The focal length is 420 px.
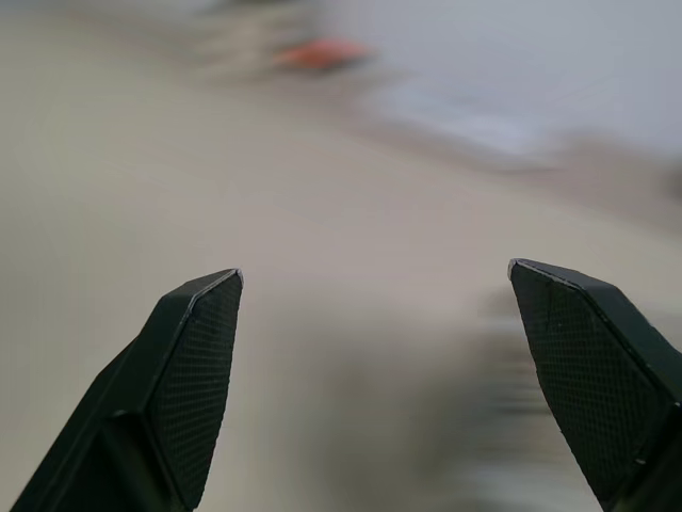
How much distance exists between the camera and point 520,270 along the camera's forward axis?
9.7cm

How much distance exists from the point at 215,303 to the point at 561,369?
6.8 centimetres

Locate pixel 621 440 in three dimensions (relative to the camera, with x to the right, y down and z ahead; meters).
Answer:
(0.044, 0.028, 0.064)

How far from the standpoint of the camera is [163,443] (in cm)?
6.1

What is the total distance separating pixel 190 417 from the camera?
69 millimetres

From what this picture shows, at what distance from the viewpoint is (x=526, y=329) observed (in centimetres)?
9.4

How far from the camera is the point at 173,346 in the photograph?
65mm

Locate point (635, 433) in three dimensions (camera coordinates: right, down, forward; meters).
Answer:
(0.044, 0.026, 0.061)

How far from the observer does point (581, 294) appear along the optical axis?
0.243 ft

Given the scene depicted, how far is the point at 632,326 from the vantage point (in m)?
0.066

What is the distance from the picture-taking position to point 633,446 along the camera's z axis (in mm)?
61

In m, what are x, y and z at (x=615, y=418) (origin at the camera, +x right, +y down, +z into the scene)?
(0.044, 0.025, 0.065)

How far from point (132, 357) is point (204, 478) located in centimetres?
2.8

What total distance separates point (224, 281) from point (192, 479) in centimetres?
3.8

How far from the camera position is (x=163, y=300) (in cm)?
7.4
